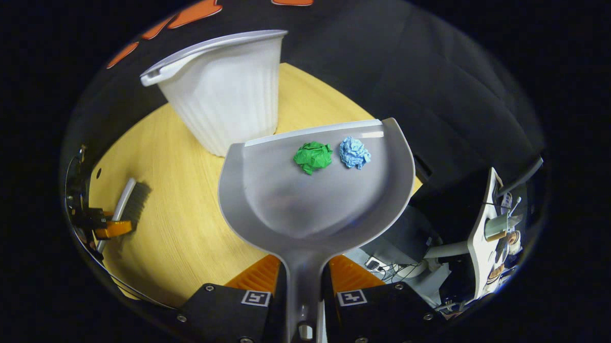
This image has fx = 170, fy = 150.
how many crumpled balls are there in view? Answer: There are two crumpled balls.
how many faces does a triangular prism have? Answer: 5 faces
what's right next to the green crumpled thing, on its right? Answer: a light blue crumpled ball
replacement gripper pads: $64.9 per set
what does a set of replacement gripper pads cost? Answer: $64.9
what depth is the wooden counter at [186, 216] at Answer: Looks like 22.6 centimetres.
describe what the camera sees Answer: A gripper holds a grey-white dustpan carrying a green and a blue crumpled ball, above a round light wood table with a white bin and a brush on it.
